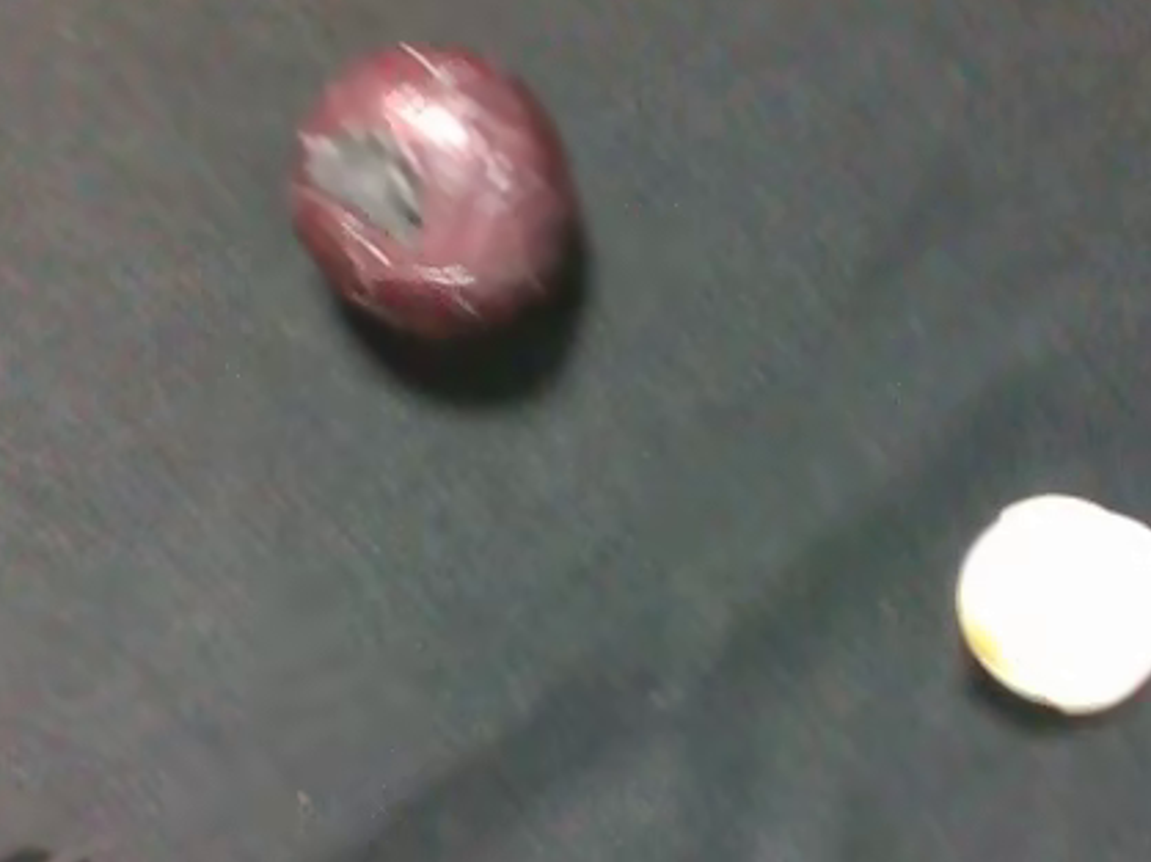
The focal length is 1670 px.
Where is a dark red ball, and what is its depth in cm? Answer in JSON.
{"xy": [433, 185], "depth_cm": 33.7}
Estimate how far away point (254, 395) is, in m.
0.384
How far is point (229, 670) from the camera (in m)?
0.384
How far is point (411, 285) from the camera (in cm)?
34.3
